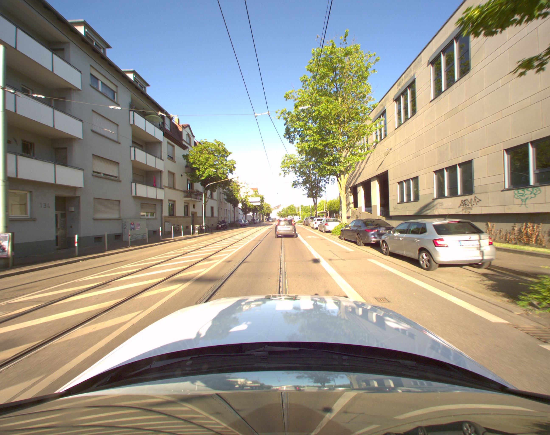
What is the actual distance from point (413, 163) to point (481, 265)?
34.5 feet

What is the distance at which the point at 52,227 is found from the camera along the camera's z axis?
10.8 m

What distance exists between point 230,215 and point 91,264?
134 ft

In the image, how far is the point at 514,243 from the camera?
833 centimetres

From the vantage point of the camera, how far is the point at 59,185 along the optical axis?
1119 cm

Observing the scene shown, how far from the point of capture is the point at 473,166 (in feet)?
32.3

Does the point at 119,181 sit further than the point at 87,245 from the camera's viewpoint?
Yes

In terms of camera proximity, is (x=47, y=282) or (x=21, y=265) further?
(x=21, y=265)

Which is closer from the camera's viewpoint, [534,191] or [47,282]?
[47,282]

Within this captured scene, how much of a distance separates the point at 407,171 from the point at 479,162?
5570 mm

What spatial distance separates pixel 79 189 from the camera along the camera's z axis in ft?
40.4

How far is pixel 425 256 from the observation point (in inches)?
241

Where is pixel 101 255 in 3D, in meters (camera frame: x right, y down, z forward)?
(-8.66, 1.88, 10.06)

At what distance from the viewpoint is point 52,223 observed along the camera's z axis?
1082 centimetres

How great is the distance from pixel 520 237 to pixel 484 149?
401cm

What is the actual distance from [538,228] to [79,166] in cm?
2233

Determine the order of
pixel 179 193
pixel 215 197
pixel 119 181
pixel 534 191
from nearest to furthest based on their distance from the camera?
1. pixel 534 191
2. pixel 119 181
3. pixel 179 193
4. pixel 215 197

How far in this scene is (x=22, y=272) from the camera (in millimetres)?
7129

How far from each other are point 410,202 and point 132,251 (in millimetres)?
18358

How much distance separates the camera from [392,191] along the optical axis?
1721 cm

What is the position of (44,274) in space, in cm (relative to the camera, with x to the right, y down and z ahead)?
(-785, 191, 688)

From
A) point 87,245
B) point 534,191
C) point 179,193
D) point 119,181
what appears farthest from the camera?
point 179,193

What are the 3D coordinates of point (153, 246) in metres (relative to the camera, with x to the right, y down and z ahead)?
(-8.25, 1.97, 13.59)
